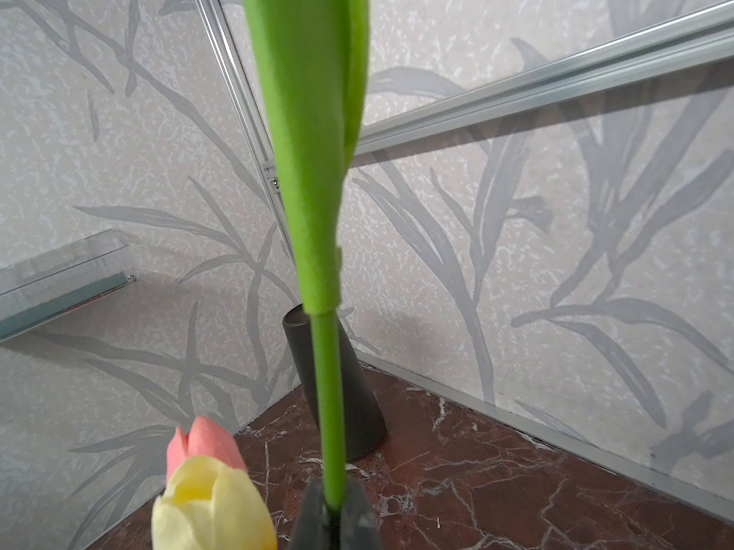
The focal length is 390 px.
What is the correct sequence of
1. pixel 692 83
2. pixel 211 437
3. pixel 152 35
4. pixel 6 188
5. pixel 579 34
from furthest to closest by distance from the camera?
pixel 152 35, pixel 6 188, pixel 579 34, pixel 692 83, pixel 211 437

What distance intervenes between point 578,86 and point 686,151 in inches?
3.75

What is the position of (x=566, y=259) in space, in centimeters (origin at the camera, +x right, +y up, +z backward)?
(20.6, 1.5, -43.0)

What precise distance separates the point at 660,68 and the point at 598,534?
0.38 metres

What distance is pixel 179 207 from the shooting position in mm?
679

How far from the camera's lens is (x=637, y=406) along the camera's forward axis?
0.44 metres

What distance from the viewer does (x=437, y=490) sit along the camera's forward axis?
1.582 ft

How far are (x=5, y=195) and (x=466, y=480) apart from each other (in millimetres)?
742

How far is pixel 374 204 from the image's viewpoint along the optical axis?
61.1 centimetres

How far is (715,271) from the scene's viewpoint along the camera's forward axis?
34.5 centimetres

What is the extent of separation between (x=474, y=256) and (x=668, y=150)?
0.725 ft

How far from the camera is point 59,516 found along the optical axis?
0.59 meters

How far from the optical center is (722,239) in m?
0.33

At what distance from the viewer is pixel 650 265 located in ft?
1.24

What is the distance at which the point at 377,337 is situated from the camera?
77.9 centimetres

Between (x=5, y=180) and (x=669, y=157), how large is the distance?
31.41 inches

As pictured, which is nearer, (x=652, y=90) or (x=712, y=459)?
(x=652, y=90)

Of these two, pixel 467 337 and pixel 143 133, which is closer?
pixel 467 337

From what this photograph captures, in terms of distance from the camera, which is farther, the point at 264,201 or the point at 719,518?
the point at 264,201

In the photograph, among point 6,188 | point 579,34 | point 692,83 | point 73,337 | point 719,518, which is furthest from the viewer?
point 73,337

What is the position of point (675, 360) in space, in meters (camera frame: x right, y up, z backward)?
(0.289, -0.076, -0.396)

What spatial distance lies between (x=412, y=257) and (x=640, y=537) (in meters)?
0.38

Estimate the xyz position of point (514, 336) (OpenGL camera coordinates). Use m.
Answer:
(0.188, -0.075, -0.525)
